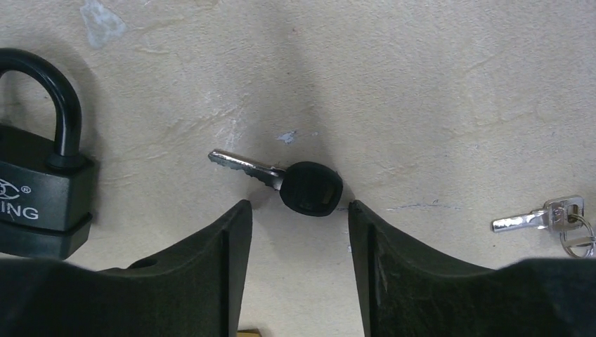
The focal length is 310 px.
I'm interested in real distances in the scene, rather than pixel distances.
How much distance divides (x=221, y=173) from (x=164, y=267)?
0.082m

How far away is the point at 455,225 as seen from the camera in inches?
6.09

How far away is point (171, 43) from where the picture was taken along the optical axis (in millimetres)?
120

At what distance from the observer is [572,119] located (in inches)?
5.01

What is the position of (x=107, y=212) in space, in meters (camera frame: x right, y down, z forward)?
(-0.103, 0.021, 0.160)

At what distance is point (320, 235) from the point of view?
0.529 ft

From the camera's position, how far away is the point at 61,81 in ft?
0.384

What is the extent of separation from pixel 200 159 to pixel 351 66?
8.0 centimetres

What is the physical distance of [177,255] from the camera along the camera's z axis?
8.0 centimetres

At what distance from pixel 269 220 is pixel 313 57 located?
0.083 m

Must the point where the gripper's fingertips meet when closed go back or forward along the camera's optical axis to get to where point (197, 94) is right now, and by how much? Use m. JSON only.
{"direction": "back", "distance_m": 0.021}

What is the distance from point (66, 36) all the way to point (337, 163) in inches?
4.83

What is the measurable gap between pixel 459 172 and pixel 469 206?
0.021m

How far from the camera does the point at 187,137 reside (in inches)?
5.45

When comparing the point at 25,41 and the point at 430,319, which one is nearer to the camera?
the point at 430,319

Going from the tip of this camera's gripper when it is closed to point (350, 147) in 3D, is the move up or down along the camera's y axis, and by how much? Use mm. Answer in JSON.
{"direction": "up", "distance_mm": 27}

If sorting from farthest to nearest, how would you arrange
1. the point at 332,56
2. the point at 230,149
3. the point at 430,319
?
the point at 230,149
the point at 332,56
the point at 430,319

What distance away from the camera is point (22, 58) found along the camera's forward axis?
113 millimetres

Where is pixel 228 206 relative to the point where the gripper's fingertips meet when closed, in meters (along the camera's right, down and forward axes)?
(-0.036, 0.002, 0.005)

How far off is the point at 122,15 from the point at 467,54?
134 mm

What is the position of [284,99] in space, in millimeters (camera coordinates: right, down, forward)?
(-8, -31, 129)

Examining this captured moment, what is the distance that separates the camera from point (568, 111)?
0.413 ft

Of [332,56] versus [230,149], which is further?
[230,149]

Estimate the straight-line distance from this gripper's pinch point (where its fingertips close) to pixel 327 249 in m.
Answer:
0.034

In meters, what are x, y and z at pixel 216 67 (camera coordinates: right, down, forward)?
(-0.036, -0.043, 0.124)

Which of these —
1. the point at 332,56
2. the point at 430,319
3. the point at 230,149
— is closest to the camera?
the point at 430,319
